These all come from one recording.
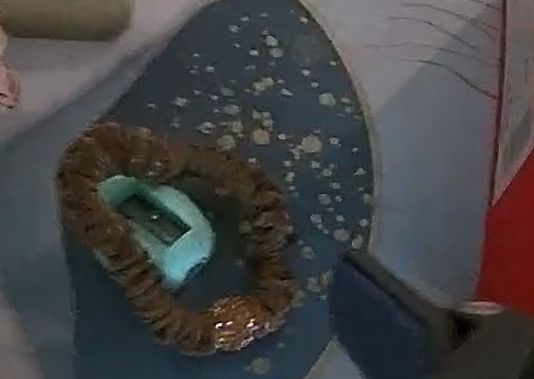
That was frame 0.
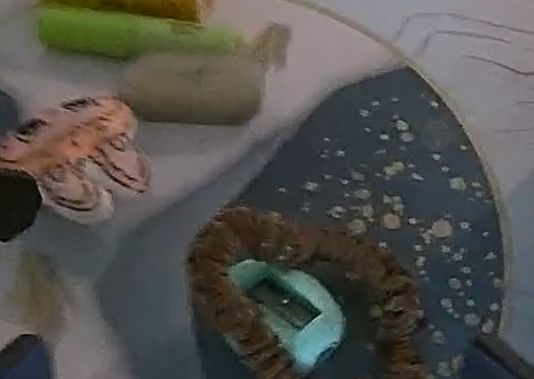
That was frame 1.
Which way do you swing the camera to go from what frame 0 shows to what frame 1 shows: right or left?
left
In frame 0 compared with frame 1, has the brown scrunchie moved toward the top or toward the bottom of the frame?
toward the top
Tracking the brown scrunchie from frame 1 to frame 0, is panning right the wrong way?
yes
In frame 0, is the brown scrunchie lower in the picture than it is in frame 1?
no
